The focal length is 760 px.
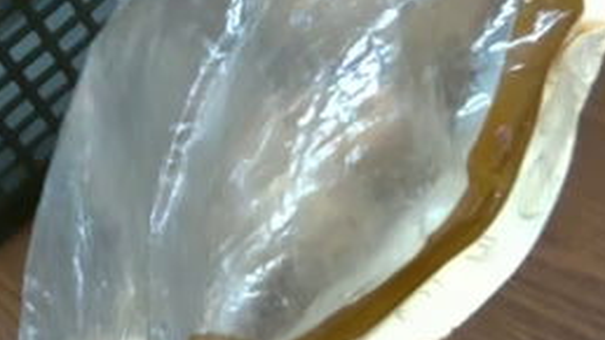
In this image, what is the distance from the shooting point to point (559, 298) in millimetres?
476

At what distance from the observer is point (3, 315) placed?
601 mm

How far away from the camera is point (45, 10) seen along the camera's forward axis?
1.886 ft

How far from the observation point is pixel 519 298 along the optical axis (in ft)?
1.585

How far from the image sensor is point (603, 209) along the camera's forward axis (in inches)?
19.93

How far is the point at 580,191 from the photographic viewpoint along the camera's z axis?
520mm

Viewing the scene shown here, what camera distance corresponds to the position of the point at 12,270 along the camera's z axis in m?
0.631

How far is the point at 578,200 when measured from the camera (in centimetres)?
51.6
